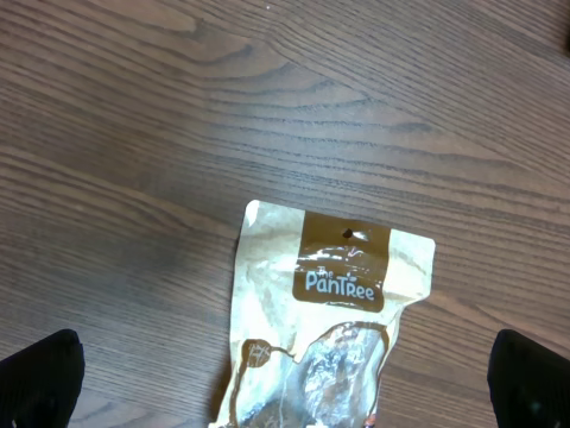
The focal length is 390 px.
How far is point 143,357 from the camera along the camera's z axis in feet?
0.95

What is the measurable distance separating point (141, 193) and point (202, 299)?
0.09 m

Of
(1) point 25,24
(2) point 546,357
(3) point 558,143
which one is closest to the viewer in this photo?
(2) point 546,357

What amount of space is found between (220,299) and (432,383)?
0.20m

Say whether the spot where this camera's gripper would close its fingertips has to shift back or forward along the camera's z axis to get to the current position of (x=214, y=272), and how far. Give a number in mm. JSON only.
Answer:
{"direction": "forward", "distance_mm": 191}

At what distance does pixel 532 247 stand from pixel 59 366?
0.36 m

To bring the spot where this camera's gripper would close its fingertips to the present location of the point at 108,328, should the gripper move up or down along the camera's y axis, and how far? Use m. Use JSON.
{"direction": "down", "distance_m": 0.050}

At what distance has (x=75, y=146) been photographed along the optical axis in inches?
10.04

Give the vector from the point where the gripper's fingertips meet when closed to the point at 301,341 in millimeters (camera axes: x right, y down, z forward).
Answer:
(14, 60, 190)

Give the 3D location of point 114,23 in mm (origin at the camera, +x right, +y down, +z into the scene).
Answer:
(-111, -124, 247)

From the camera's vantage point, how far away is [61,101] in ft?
0.82

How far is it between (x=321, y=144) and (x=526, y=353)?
0.726 ft

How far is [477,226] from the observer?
31.8cm

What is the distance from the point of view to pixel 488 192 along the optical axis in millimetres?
314

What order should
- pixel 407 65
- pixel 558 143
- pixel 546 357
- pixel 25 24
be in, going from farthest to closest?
1. pixel 558 143
2. pixel 407 65
3. pixel 25 24
4. pixel 546 357

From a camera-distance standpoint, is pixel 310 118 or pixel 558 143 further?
pixel 558 143

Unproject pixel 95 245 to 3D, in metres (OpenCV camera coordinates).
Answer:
(-0.133, 0.022, 0.268)

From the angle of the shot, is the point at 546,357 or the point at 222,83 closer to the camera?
the point at 546,357

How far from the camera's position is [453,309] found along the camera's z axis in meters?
0.33

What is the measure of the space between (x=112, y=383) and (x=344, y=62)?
294 mm

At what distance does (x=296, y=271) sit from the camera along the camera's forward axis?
0.29 metres

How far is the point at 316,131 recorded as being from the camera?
28.2 centimetres

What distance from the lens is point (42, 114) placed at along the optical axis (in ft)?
0.81

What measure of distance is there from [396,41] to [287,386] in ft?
0.88

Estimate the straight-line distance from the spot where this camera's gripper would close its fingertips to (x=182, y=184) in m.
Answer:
0.20

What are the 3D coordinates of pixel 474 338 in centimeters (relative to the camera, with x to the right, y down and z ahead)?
(16.5, 10.8, 33.6)
